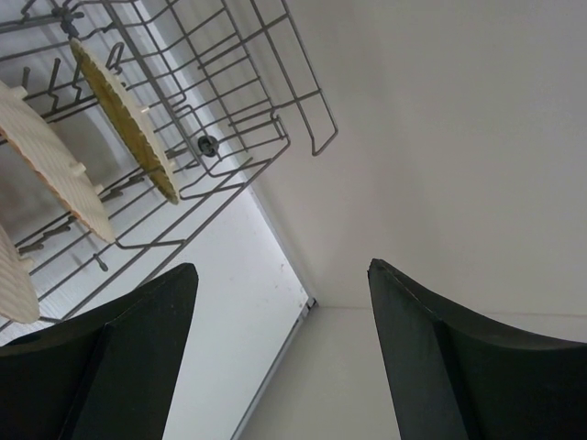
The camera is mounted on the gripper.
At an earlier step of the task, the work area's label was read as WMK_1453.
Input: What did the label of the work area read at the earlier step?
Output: WMK_1453
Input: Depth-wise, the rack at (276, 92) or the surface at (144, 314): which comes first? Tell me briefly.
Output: Looks like the surface at (144, 314).
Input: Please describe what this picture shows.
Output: The picture shows two dark gripper fingers in front of a grey wire rack that holds several thin, pale pieces with ridged surfaces, with plain pale surfaces in the background.
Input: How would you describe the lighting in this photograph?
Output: Dim and uneven
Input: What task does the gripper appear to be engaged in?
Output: It may be reaching towards the wire rack to handle one of the items, although the exact task is unclear.
